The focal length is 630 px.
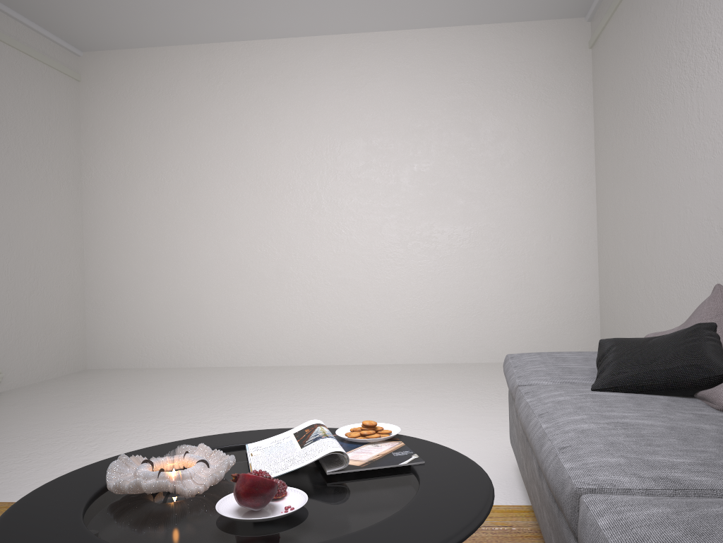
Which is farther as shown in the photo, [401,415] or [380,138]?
[380,138]

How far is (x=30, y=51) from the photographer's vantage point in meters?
5.58

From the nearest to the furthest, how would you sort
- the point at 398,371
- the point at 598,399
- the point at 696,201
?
the point at 598,399 → the point at 696,201 → the point at 398,371

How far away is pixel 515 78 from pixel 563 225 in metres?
1.46

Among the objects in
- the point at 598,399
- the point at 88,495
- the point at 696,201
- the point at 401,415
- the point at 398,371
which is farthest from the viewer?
the point at 398,371

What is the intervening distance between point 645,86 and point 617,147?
0.81m

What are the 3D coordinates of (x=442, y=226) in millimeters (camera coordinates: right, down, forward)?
(534, -436, 5991)

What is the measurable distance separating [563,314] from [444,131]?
207cm

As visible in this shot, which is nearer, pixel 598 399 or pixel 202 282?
pixel 598 399

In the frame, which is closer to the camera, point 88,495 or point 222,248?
point 88,495

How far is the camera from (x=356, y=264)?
19.9 ft

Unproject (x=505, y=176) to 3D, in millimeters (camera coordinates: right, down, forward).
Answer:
(1131, -907, 5930)

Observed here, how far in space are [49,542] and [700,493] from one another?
1.19m

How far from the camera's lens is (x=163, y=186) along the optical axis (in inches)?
247

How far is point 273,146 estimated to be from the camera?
616 centimetres

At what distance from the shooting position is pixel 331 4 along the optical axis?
213 inches

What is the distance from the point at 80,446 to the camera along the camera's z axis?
3.35m

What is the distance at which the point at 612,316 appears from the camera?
5.39 meters

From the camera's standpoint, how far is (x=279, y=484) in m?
1.20

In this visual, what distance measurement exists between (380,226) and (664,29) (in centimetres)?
299

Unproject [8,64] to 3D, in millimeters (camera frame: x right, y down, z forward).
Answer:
(-3222, -1764, 5325)

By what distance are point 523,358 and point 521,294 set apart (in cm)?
336

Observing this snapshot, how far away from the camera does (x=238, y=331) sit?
6192mm
